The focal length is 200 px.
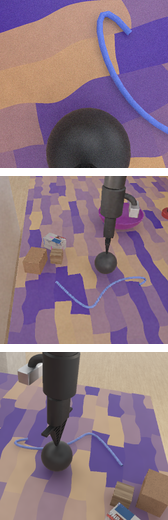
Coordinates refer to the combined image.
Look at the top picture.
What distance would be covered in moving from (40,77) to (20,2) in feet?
0.259

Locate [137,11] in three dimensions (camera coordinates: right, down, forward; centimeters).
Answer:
(5.6, -7.6, 20.9)

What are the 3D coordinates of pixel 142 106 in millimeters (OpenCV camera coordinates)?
(61, 24, 208)

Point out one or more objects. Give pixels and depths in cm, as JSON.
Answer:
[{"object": "ball", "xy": [88, 141], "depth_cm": 14.0}]

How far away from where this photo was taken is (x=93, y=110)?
0.537 feet

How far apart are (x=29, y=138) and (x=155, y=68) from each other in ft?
0.486

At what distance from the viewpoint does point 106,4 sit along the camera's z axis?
20.9cm

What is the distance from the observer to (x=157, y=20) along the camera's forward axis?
0.688 ft

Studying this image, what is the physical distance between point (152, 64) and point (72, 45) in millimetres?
86

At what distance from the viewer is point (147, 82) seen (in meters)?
0.209

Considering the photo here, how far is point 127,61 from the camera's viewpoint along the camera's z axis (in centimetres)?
20.9

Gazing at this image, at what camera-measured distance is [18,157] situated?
0.205m

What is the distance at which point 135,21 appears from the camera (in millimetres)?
209

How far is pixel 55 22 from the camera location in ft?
0.682
